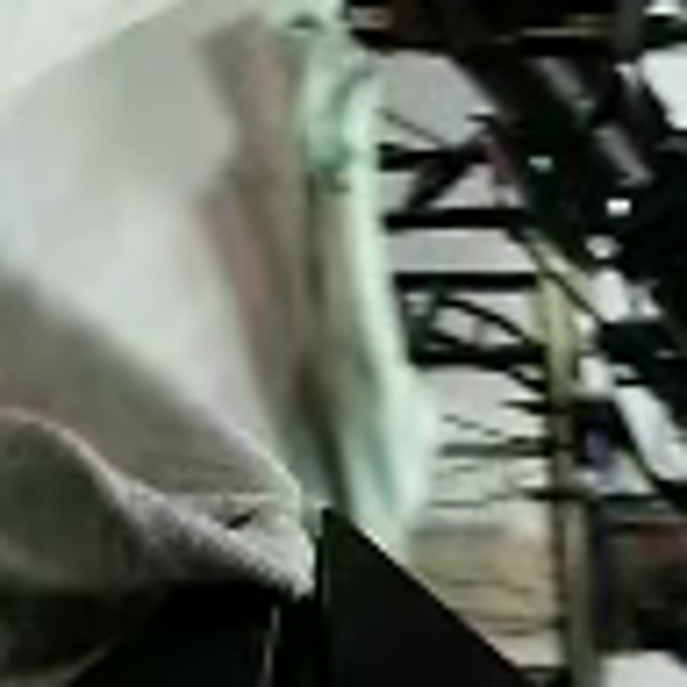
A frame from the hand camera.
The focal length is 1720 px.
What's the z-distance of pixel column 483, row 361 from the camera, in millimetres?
2936 millimetres
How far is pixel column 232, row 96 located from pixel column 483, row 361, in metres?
2.094 metres
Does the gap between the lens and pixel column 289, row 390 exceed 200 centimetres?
no
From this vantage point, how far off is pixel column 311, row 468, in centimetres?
102.4 centimetres
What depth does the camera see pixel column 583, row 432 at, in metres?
2.924 metres
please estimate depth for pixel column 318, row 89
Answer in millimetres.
976 millimetres
